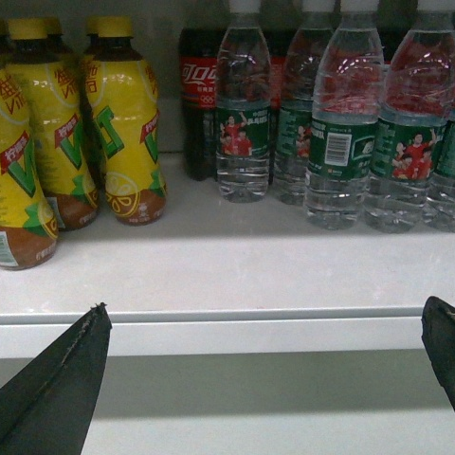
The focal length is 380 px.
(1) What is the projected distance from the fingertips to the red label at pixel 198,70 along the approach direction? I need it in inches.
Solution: 16 inches
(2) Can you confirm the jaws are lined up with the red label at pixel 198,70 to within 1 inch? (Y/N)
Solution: N
